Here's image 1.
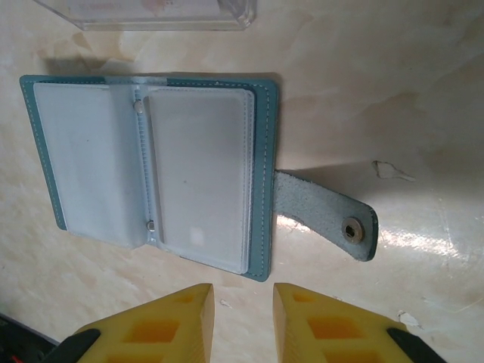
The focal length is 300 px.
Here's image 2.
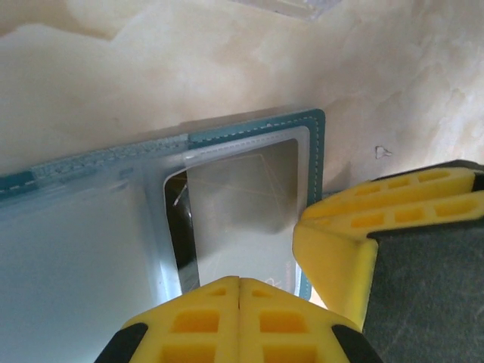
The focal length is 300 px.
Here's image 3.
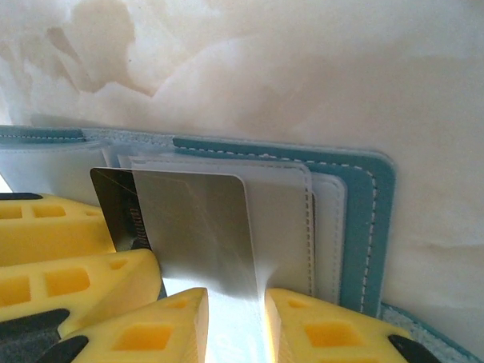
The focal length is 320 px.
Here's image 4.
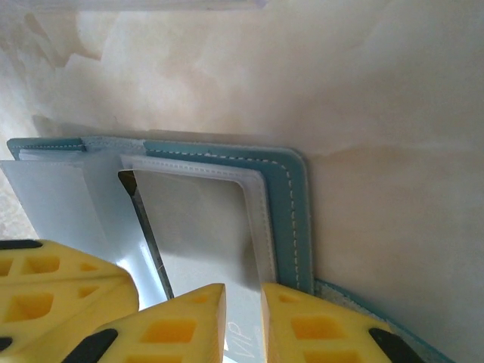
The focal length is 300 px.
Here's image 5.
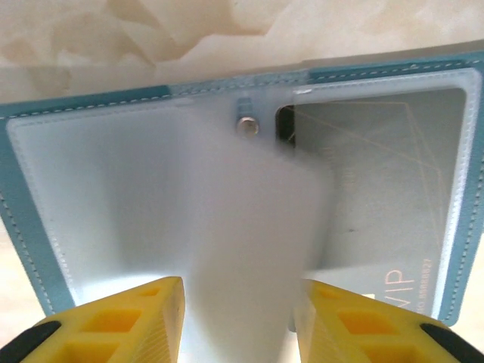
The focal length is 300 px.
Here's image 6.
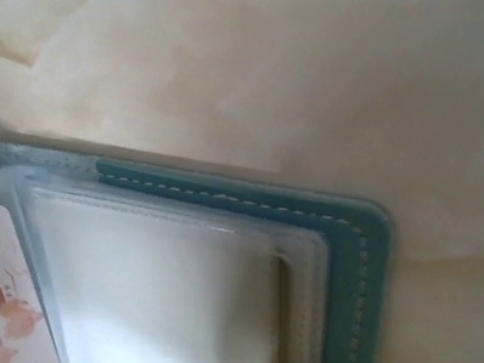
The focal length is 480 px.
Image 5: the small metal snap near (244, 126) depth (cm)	9.5
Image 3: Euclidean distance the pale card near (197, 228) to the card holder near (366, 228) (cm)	4.5
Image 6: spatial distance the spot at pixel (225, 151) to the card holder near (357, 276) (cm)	3.1
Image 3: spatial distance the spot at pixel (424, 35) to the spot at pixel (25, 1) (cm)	11.7
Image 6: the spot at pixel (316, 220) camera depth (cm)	7.9
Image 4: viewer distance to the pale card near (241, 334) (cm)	11.3
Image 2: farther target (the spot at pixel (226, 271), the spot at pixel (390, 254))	spot at pixel (226, 271)
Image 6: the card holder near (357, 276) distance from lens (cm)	7.9
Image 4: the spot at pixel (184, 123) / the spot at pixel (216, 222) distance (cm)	3.2
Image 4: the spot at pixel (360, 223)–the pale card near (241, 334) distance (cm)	7.0
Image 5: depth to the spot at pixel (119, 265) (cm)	11.5
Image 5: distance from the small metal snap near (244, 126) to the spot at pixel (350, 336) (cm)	6.4
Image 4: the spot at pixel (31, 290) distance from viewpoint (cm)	8.7
